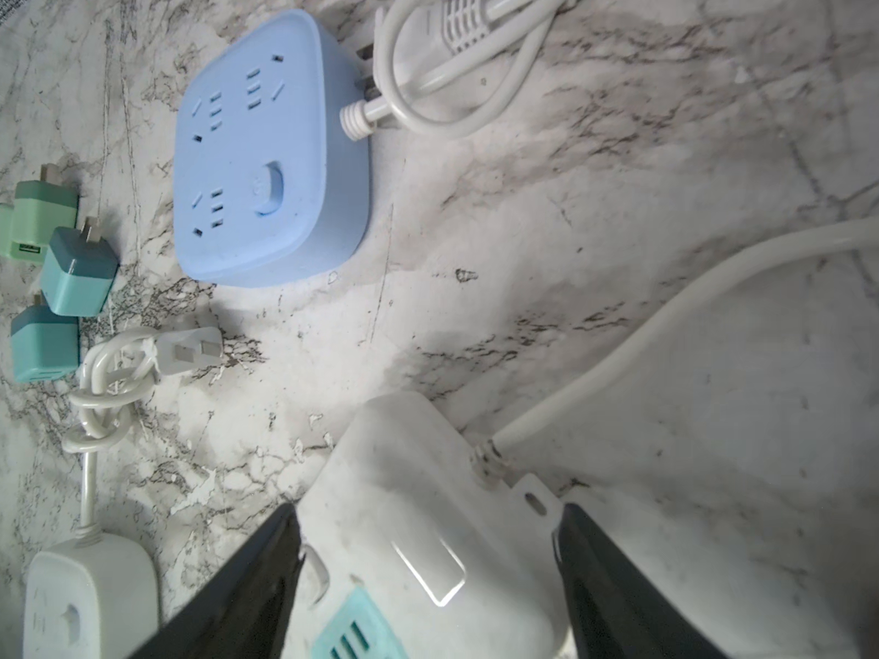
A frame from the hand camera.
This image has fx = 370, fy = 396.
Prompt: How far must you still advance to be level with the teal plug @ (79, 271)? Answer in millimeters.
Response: 165 millimeters

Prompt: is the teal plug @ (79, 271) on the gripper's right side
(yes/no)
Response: no

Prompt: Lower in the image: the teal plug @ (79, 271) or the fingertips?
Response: the fingertips

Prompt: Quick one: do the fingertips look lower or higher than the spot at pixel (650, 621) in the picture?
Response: higher

